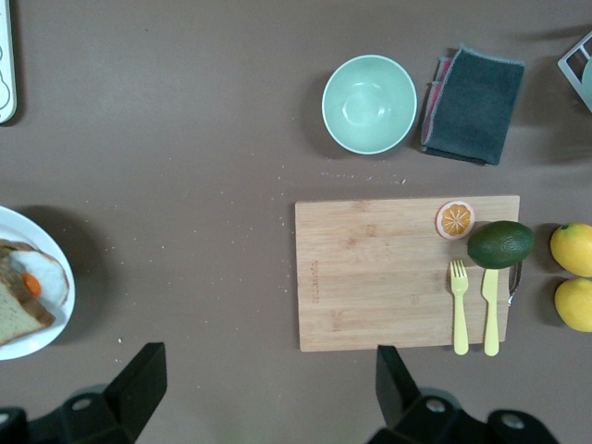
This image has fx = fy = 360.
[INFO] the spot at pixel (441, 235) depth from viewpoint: 525 mm
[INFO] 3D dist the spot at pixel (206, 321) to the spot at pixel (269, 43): 417 mm
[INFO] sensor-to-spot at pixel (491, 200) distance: 514 mm
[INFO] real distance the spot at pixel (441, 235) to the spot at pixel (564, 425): 427 mm
